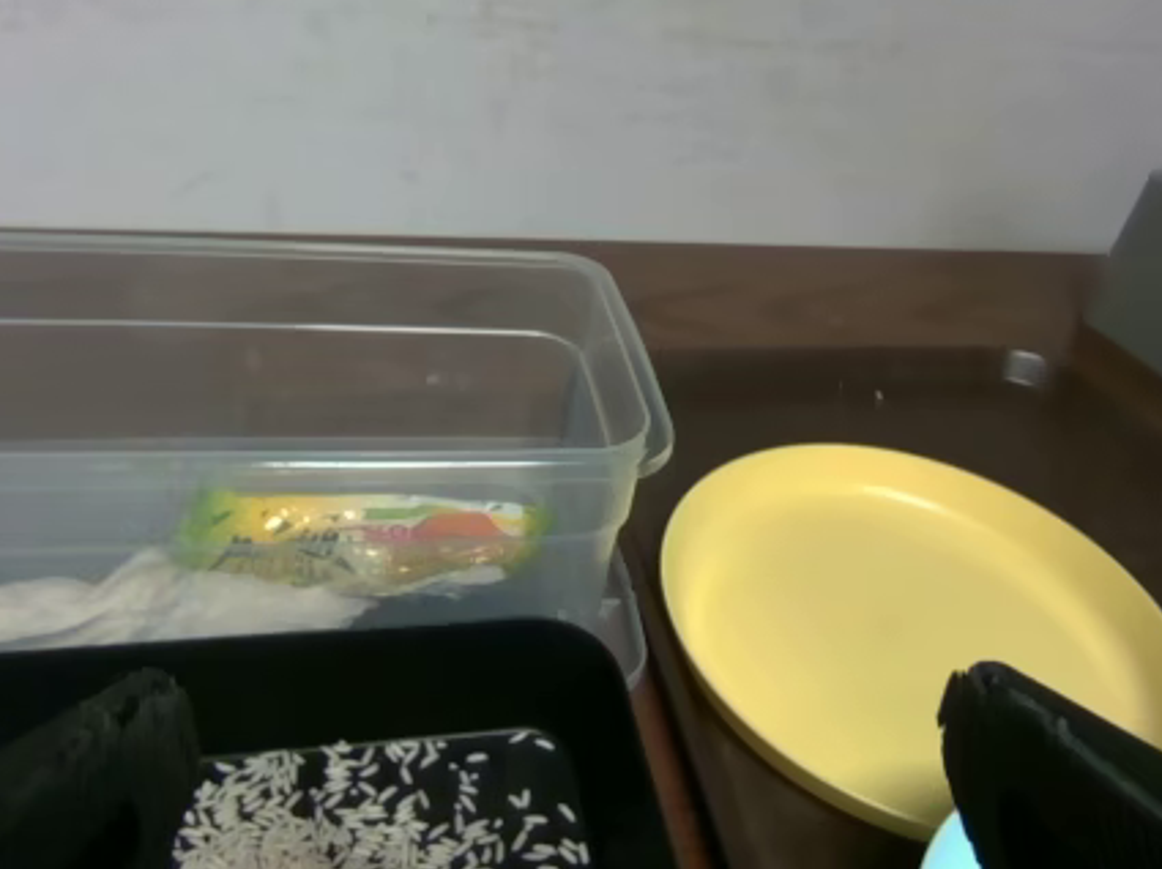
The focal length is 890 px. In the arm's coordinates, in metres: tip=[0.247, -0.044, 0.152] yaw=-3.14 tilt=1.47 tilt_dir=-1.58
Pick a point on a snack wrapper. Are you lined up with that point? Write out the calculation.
Snack wrapper: at (370, 534)
Where the gripper would land if lowered vertically: below the image
Offset right in the image: about -0.051 m
Offset up in the image: about 0.166 m
Image right, in the arm's axes = (cos(yaw), sin(yaw)) = (cos(-3.14), sin(-3.14)) = (-1.000, -0.002)
Image up, in the arm's axes = (-sin(yaw), cos(yaw)) = (0.002, -1.000)
Move = offset right * image right + offset up * image up = -0.051 * (-1.000, -0.002) + 0.166 * (0.002, -1.000) = (0.051, -0.166) m
New position = tip + move = (0.247, -0.044) + (0.051, -0.166) = (0.298, -0.210) m
Distance to move = sqrt(0.051^2 + (-0.166)^2) = 0.174 m
Lined up (within 0.02 m)? 0.174 >= 0.02, so no
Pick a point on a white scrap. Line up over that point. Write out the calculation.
White scrap: at (97, 602)
Where the gripper would land if lowered vertically: below the image
Offset right in the image: about -0.130 m
Offset up in the image: about 0.136 m
Image right, in the arm's axes = (cos(yaw), sin(yaw)) = (cos(-3.14), sin(-3.14)) = (-1.000, -0.002)
Image up, in the arm's axes = (-sin(yaw), cos(yaw)) = (0.002, -1.000)
Move = offset right * image right + offset up * image up = -0.130 * (-1.000, -0.002) + 0.136 * (0.002, -1.000) = (0.130, -0.136) m
New position = tip + move = (0.247, -0.044) + (0.130, -0.136) = (0.377, -0.180) m
Distance to move = sqrt(0.130^2 + (-0.136)^2) = 0.188 m
Lined up already (within 0.02 m)? 0.188 >= 0.02, so no
